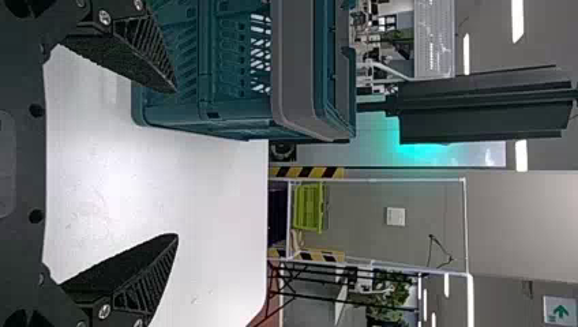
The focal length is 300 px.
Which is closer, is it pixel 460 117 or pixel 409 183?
pixel 460 117

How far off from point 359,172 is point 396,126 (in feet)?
1.45

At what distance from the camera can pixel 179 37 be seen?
1.171 feet

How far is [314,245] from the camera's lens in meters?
2.30

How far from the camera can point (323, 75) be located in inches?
11.70

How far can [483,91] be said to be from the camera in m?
1.35

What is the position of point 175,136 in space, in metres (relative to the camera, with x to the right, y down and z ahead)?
(-0.177, -0.038, 0.442)

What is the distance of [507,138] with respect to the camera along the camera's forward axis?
142.9 cm

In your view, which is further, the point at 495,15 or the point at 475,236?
the point at 495,15

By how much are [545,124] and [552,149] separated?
1855 mm

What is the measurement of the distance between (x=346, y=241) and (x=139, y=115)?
6.762 ft

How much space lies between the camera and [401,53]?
7.12 metres

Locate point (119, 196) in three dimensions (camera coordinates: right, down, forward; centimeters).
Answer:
(-20.5, 4.1, 34.7)

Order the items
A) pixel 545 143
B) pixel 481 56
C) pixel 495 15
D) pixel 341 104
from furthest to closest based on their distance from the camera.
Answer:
pixel 481 56 → pixel 495 15 → pixel 545 143 → pixel 341 104

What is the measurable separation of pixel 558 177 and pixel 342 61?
2.04 m

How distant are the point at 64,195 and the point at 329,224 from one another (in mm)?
2092

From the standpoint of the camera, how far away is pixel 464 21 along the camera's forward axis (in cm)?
575.8

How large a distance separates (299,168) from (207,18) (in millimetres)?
2052

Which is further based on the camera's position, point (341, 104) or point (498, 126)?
point (498, 126)

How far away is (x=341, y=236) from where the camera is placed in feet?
7.34

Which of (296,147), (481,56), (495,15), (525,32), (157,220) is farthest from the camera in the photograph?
(481,56)

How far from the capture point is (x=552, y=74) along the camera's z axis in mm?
1333

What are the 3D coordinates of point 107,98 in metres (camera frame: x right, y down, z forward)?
(-0.211, -0.072, 0.333)
